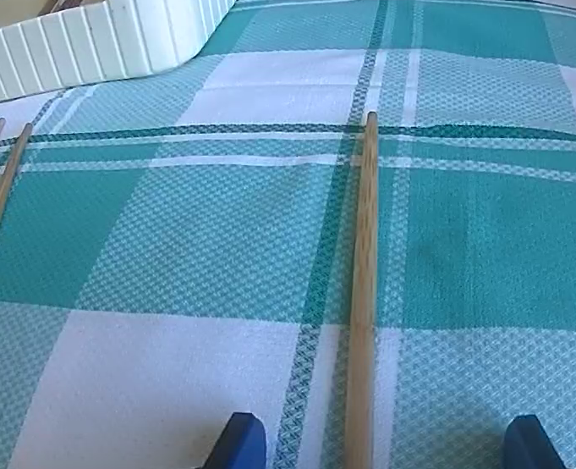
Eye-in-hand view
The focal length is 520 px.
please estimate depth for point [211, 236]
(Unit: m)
0.175

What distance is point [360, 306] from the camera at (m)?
0.145

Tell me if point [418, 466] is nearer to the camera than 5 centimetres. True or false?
false

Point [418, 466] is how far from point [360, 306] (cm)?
4.9

